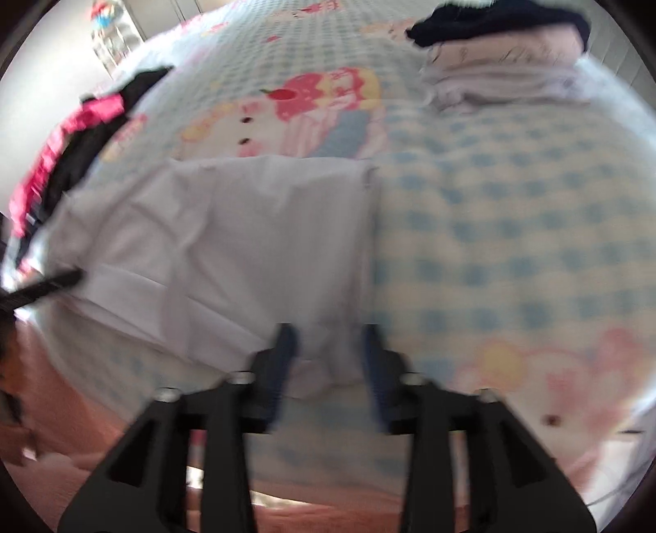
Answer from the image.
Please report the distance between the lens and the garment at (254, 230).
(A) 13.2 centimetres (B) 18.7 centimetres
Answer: A
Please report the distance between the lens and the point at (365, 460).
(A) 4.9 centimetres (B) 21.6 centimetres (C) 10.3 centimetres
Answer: C
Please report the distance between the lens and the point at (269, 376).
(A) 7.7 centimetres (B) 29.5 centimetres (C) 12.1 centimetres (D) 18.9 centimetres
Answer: A
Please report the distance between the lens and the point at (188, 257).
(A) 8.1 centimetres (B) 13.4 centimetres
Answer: B
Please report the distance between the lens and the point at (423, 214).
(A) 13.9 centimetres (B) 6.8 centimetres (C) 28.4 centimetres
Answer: A
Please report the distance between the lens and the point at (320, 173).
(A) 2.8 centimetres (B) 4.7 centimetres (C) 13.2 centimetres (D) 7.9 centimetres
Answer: C
